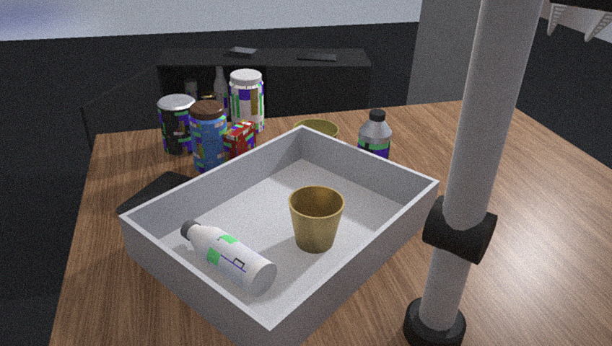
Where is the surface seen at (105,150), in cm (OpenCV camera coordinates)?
(-41.8, -4.7, 96.1)

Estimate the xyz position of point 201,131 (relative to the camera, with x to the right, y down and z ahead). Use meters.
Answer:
(-0.188, -0.075, 0.834)

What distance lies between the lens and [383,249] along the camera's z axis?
672mm

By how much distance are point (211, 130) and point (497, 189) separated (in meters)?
0.548

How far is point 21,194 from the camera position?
94.47 inches

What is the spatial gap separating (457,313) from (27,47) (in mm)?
4958

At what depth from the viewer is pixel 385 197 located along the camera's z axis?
83.8cm

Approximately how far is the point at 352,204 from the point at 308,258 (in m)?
0.161

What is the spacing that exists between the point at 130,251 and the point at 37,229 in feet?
5.909

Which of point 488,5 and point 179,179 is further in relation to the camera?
point 179,179

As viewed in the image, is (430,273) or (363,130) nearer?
(430,273)

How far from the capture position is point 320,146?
35.33 inches

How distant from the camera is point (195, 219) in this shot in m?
0.770

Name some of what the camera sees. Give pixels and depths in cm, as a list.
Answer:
- jar (207,134): 83.7 cm

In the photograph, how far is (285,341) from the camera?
535 millimetres

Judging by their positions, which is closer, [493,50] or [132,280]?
[493,50]

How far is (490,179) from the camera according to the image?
430 mm

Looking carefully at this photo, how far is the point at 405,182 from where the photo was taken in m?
0.795
